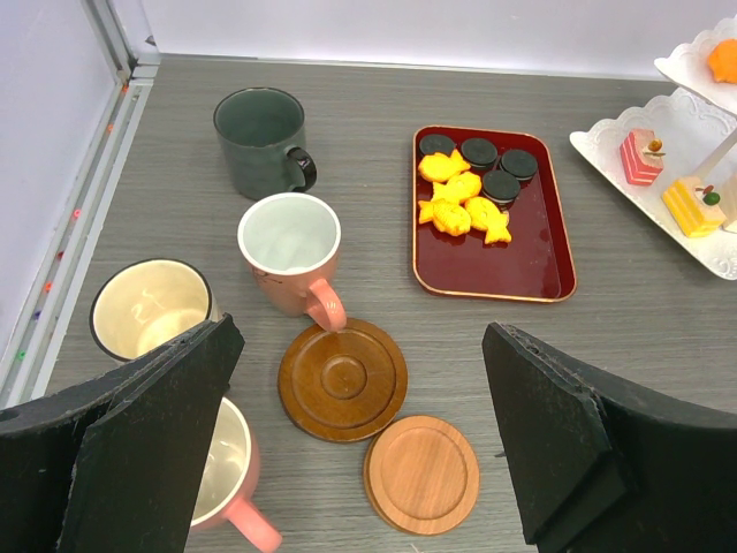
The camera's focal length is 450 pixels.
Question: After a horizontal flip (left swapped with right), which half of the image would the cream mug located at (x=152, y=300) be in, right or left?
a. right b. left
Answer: a.

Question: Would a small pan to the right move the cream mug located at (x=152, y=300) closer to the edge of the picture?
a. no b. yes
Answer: b.

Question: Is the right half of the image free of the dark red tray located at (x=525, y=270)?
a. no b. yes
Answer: a.

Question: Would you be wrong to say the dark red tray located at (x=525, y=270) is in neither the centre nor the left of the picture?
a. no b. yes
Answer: a.

